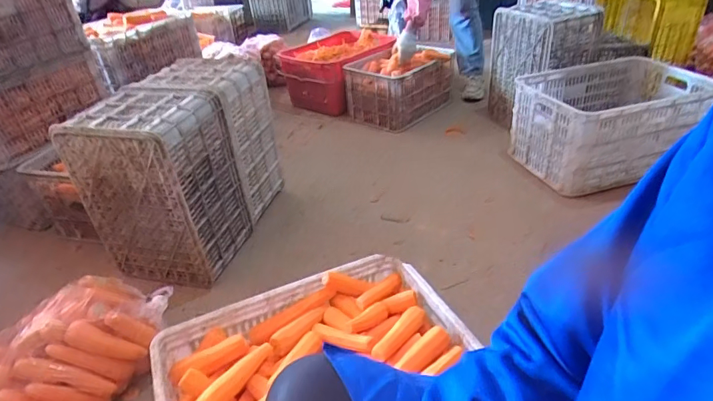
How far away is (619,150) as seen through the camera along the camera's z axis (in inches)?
61.59

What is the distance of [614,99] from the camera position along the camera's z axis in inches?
78.14

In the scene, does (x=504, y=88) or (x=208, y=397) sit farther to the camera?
(x=504, y=88)

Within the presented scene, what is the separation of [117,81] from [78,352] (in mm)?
1639

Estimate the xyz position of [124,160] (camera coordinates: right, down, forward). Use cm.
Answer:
(-60.7, -10.5, 117.0)

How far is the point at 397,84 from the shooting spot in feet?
7.324

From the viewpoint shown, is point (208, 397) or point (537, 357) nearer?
point (537, 357)

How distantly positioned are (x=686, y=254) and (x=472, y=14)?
2.507 m

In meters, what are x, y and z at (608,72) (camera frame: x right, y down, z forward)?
(1.085, -0.553, 1.930)

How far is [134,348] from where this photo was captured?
3.323 feet

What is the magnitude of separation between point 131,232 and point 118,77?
4.087ft

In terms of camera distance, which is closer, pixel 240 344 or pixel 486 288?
pixel 240 344

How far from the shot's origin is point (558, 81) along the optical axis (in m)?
1.815

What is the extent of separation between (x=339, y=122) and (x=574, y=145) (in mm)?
1280

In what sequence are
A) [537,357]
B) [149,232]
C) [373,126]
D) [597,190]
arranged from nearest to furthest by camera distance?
[537,357] < [149,232] < [597,190] < [373,126]

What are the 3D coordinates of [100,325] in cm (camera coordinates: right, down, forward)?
(-56.2, 27.4, 98.2)

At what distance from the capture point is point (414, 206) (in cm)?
156.3

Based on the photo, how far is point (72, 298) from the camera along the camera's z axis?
1.003 meters

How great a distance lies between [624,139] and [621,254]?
1.462 metres

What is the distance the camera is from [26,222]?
1.884 metres

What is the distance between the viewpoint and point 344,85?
2.433 m

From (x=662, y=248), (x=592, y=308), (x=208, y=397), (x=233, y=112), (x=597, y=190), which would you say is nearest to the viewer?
(x=662, y=248)

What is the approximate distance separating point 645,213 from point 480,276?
106.1cm
